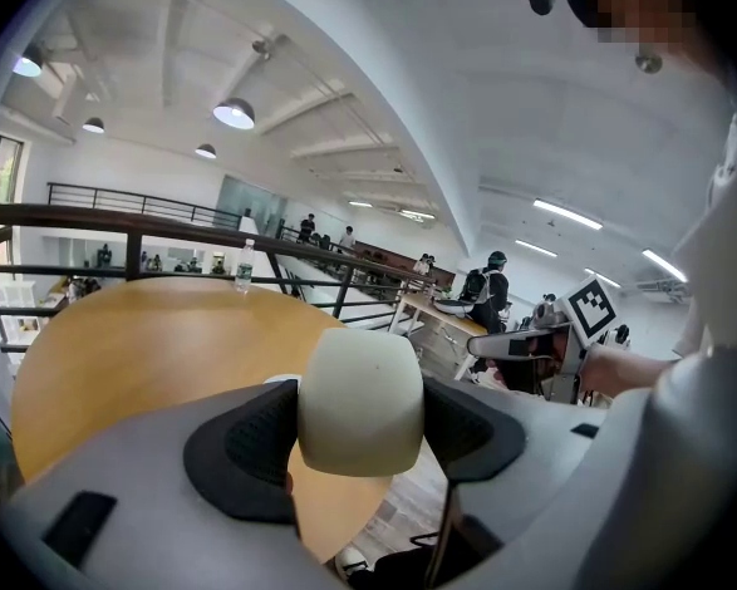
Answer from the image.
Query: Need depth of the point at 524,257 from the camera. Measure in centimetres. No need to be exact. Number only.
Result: 523
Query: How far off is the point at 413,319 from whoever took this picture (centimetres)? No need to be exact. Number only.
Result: 298
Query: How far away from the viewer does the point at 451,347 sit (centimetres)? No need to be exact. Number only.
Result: 332
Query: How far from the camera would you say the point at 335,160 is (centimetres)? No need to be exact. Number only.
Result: 503
